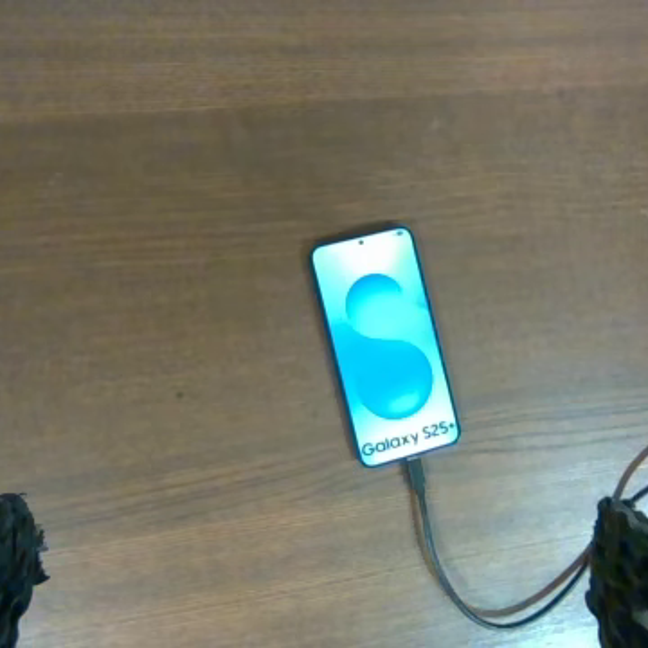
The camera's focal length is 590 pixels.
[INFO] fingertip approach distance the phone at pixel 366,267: 12.3 in
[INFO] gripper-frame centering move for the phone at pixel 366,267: right: 1.1 in and down: 2.8 in
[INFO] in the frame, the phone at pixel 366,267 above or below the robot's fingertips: above
